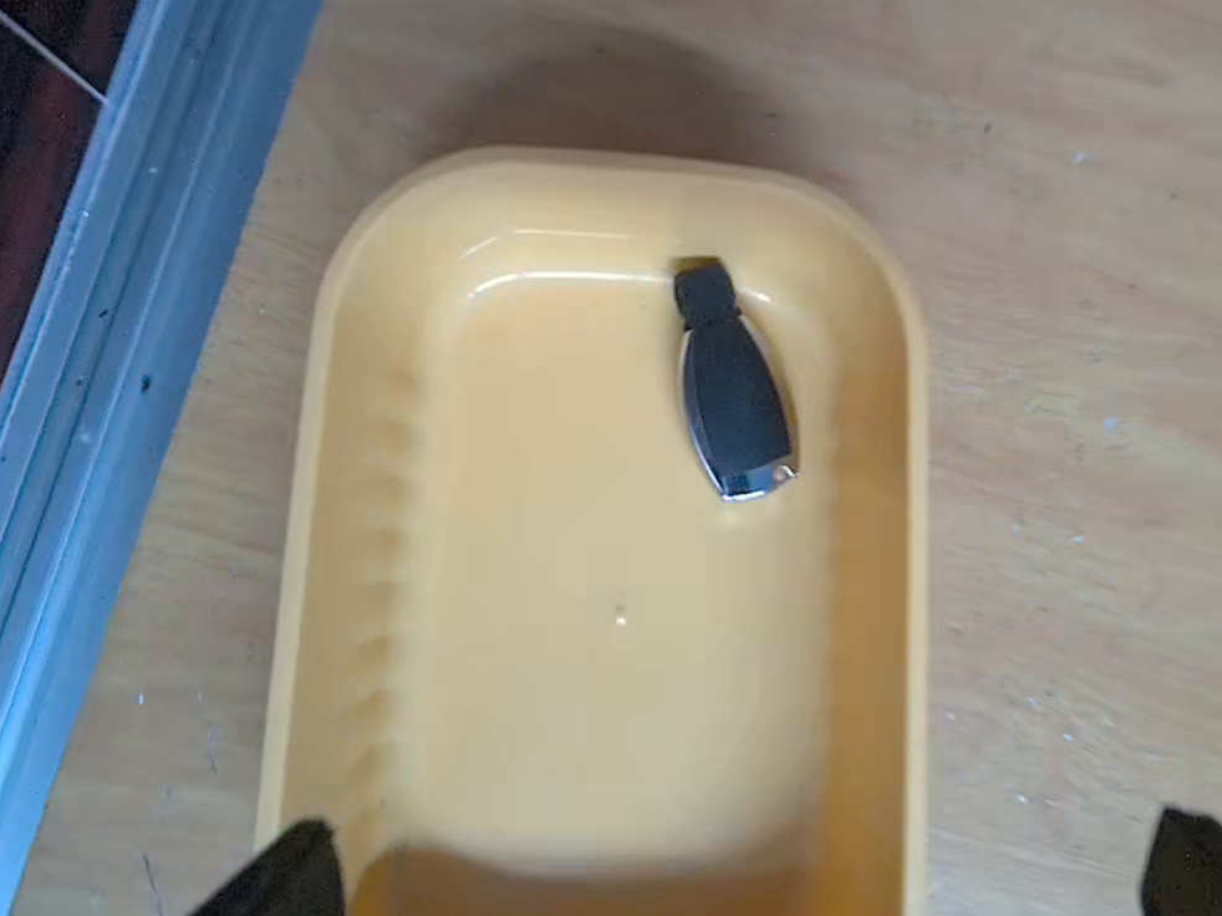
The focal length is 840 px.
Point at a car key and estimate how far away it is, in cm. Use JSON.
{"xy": [728, 382], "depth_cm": 28.0}
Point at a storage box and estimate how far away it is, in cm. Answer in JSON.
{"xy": [609, 717], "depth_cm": 27.4}
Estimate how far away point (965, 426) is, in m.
0.309
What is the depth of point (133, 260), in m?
0.309
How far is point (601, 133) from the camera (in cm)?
30.6
